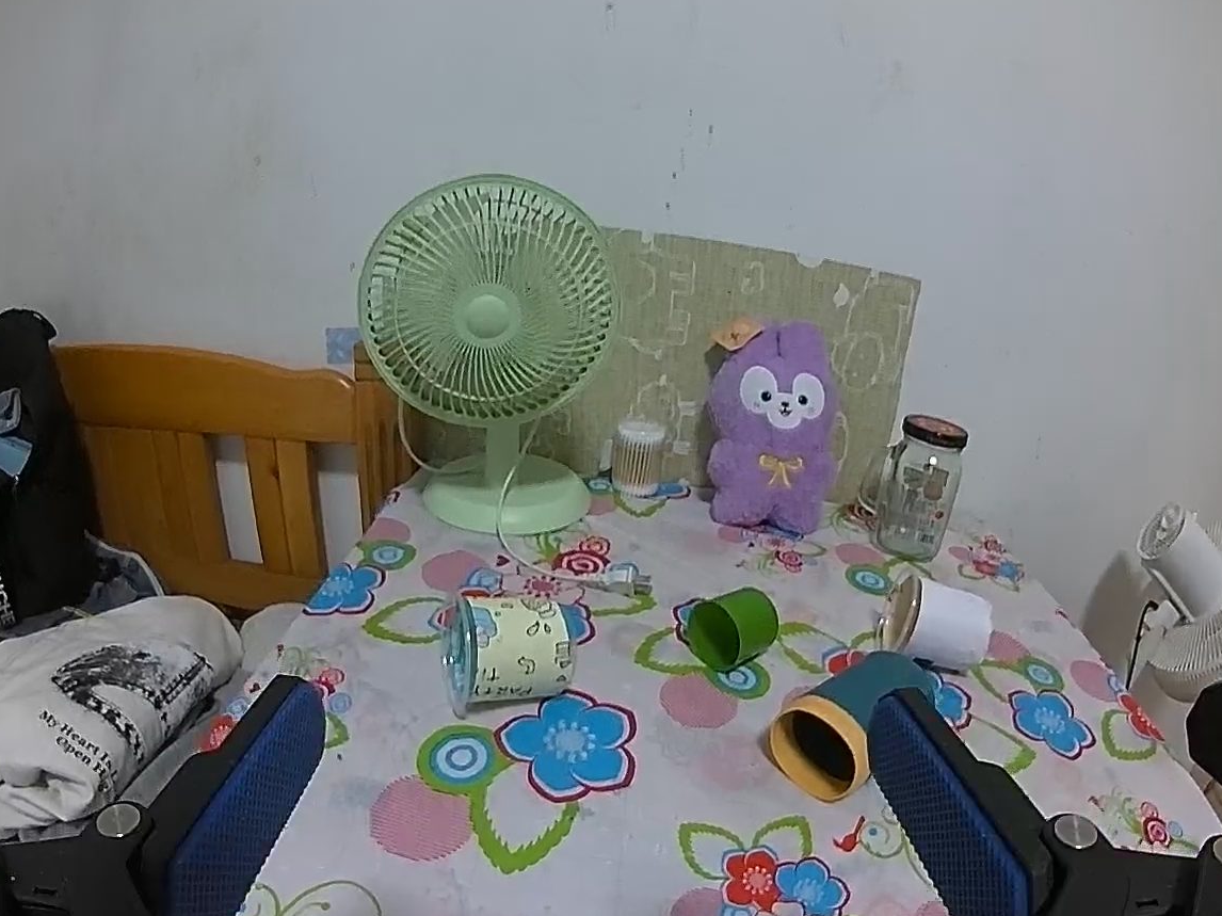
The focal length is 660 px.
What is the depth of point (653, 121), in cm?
61.7
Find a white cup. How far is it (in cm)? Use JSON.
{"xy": [937, 619], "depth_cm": 43.2}
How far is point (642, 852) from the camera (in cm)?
30.3
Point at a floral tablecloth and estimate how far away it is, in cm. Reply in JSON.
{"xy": [585, 901], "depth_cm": 27.2}
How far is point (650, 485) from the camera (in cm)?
73.5
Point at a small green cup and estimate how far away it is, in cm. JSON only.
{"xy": [734, 626], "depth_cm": 47.4}
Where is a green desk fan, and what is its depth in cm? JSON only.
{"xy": [492, 347], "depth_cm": 50.7}
